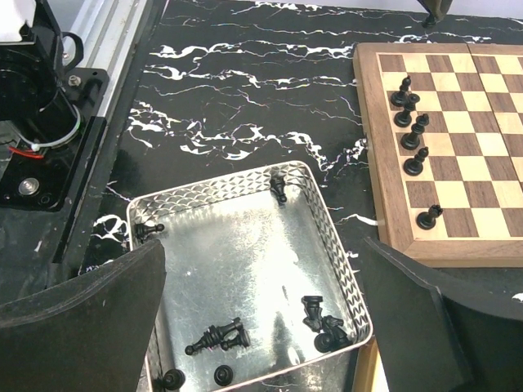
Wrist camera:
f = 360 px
Measured from the camera, the closer of the metal tin located at (247, 237) and the spot at pixel (94, 343) is the spot at pixel (94, 343).
The metal rail located at (113, 49) lies at roughly 48cm from the camera.
Along the camera's viewing axis, the board located at (509, 121) is 39cm out.
The estimated depth of the spot at pixel (449, 294) from the camera is 8cm.
The spot at pixel (487, 55) is at a depth of 44cm.
